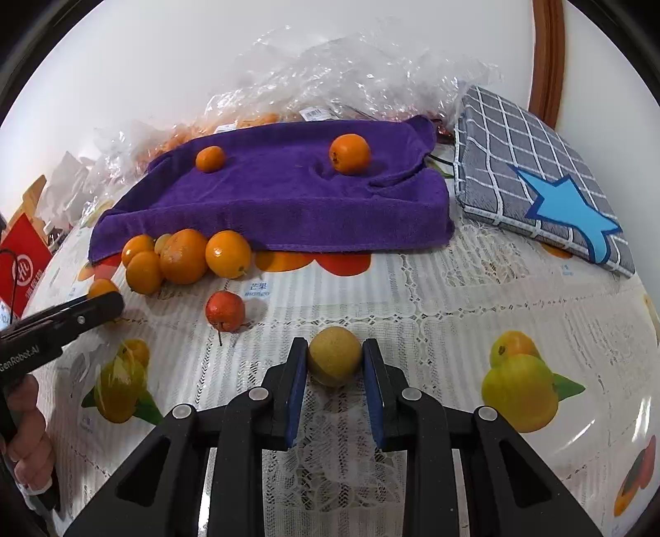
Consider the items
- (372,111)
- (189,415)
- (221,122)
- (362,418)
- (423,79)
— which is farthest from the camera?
(221,122)

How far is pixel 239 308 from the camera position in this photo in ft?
0.446

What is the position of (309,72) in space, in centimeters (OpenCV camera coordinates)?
(-4.3, -35.6, 32.5)

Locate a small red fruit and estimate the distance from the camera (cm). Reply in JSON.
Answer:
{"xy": [225, 311], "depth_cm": 13.0}

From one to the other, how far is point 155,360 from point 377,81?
43.8cm

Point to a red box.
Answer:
(23, 256)

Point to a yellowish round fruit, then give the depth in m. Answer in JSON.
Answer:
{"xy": [334, 362], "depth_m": 0.101}

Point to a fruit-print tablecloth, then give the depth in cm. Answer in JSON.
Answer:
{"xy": [454, 314], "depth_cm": 13.9}

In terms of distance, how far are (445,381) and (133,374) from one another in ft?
0.612

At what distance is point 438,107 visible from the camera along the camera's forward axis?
0.893ft

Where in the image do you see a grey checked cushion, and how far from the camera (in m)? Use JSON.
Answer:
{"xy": [538, 170], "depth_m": 0.217}

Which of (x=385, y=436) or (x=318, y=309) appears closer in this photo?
(x=385, y=436)

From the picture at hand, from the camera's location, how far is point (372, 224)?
15.9 centimetres

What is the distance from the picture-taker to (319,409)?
11.0 centimetres

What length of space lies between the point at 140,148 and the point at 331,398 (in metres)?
0.491

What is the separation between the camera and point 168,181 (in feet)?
0.892

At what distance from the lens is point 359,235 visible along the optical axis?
16.3cm

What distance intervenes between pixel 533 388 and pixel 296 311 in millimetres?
149

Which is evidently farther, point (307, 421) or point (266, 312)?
point (266, 312)

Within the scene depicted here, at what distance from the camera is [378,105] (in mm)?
310

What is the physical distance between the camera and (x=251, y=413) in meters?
0.064

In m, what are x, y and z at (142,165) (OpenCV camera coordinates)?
(-0.337, -0.203, 0.316)
